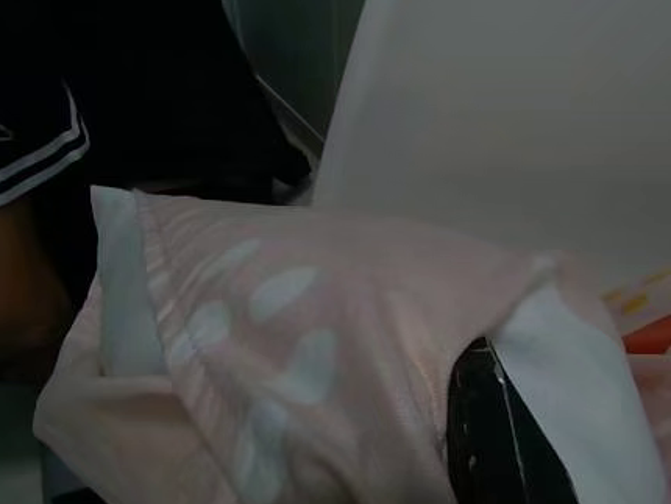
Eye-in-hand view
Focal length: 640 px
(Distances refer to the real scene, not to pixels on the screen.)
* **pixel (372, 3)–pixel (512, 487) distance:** 40.9 centimeters.
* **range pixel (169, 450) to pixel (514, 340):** 6.4 centimeters.
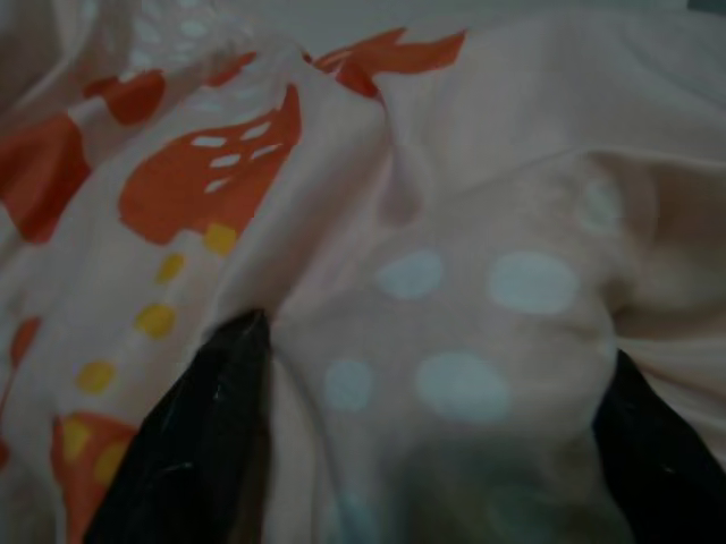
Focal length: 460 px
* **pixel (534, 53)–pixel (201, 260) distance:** 9.6 centimeters.
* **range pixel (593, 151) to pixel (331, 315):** 5.9 centimeters.
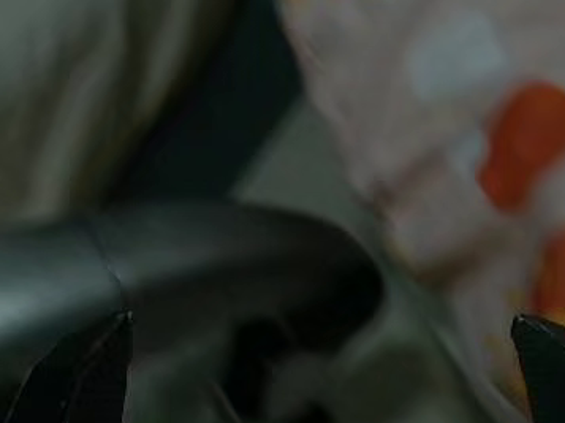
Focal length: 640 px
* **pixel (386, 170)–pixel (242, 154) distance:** 52.3 centimeters.
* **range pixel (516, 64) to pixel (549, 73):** 1.4 centimeters.
